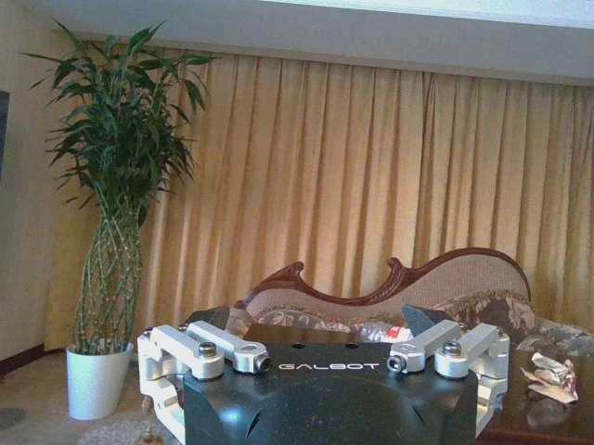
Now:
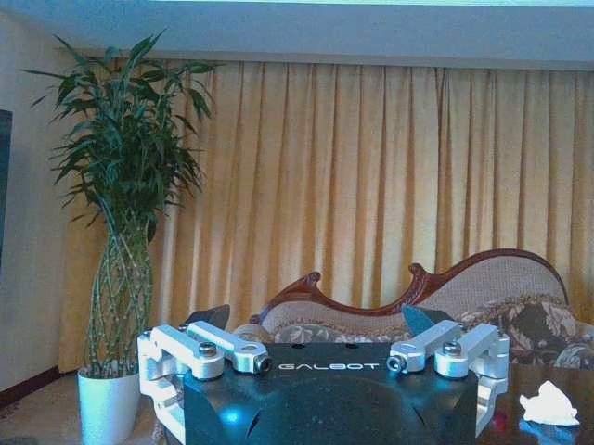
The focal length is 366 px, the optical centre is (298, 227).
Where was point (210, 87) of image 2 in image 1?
[205, 79]
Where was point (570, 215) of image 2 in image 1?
[540, 219]
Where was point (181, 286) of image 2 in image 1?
[168, 271]
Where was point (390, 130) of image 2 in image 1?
[377, 129]
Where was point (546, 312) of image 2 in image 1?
[508, 307]
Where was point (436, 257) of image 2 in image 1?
[414, 252]
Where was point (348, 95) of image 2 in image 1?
[339, 94]
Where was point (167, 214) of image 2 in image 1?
[158, 200]
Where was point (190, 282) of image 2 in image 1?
[178, 267]
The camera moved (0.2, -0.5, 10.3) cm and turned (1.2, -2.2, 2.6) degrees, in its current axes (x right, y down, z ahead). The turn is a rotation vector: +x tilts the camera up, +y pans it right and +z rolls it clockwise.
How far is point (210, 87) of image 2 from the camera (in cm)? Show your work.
Same point in image 1: (205, 79)
Lens distortion: small
With the camera's turn undone = (205, 79) rotated by (-1.2, 2.2, -2.6) degrees = (214, 93)
Disparity in y = 93 - 87 = 6 px, too small to triangulate
Depth: about 265.7 cm
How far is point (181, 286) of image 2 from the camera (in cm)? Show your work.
Same point in image 1: (168, 271)
Lens distortion: small
With the camera's turn undone = (168, 271) rotated by (-1.2, 2.2, -2.6) degrees = (186, 284)
Disparity in x = 186 - 181 = 5 px, too small to triangulate
Depth: about 259.1 cm
